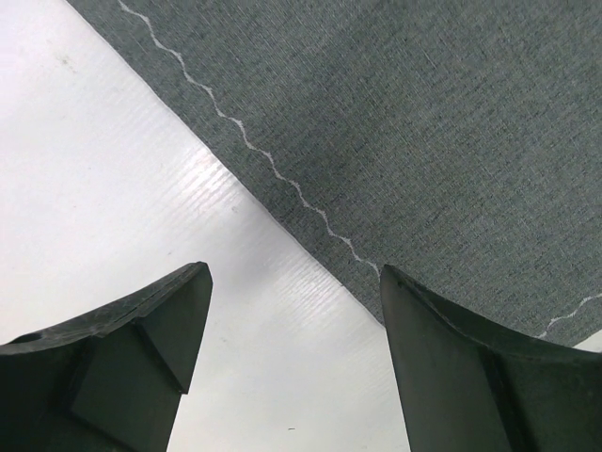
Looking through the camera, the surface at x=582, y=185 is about 8 in away.
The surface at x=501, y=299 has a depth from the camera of 9 in.
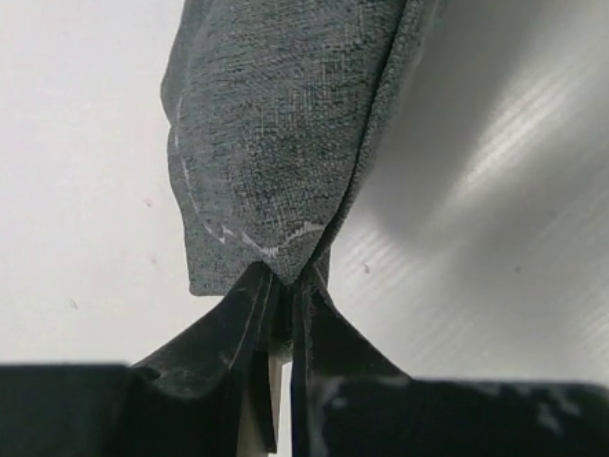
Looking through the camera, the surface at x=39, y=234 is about 13 in away.
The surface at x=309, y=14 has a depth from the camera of 5 in.
